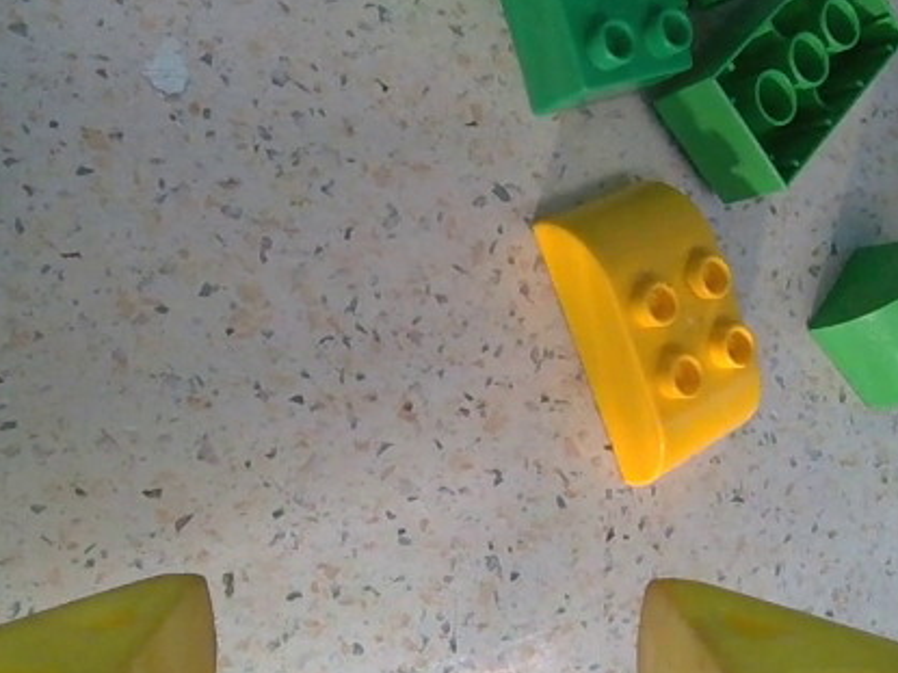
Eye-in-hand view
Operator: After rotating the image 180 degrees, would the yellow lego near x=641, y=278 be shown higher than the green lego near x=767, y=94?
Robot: Yes.
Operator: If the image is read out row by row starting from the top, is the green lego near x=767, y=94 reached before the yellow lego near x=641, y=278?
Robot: Yes.
